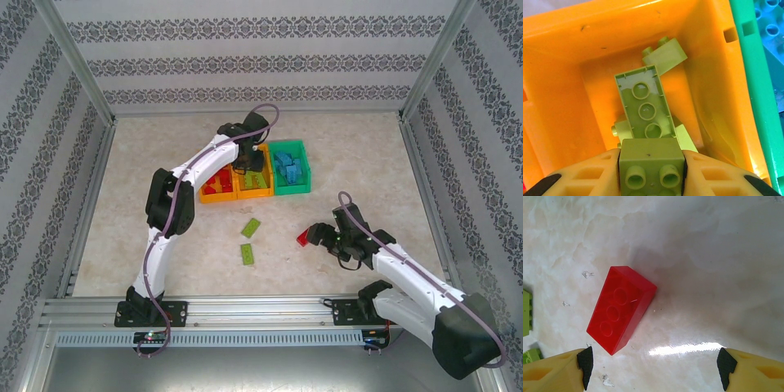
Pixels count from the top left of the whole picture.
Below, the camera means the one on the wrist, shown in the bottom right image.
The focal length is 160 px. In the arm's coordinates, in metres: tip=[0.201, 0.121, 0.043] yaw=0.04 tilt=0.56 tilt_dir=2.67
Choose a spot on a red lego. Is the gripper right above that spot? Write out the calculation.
Red lego: at (621, 314)
Where the gripper would land: (676, 334)
Error right in the image: about -0.035 m
Error up in the image: about 0.016 m
Image right, in the arm's axes = (cos(yaw), sin(yaw)) = (cos(0.04), sin(0.04)) = (0.999, 0.040)
Image up, in the arm's axes = (-sin(yaw), cos(yaw)) = (-0.040, 0.999)
Move = error right * image right + error up * image up = -0.035 * (0.999, 0.040) + 0.016 * (-0.040, 0.999) = (-0.036, 0.015) m
New position = tip + move = (0.201, 0.121) + (-0.036, 0.015) = (0.165, 0.136) m
Length of the move = sqrt((-0.036)^2 + 0.015^2) = 0.039 m
Lined up (within 0.02 m)? 0.039 >= 0.02, so no
